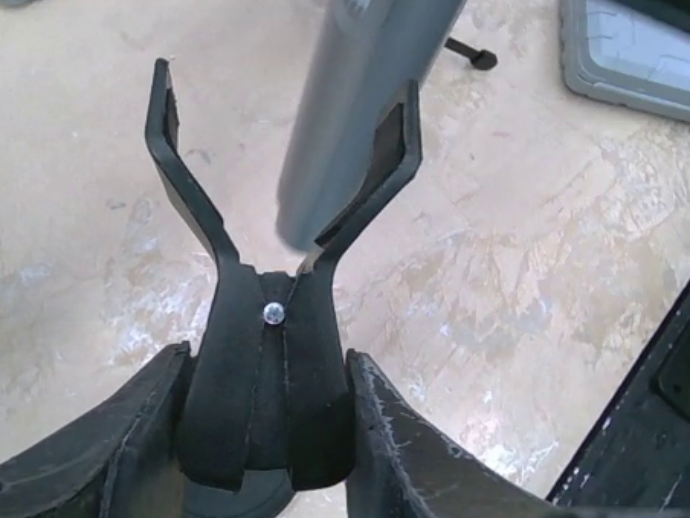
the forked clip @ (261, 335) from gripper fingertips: 0.022 meters
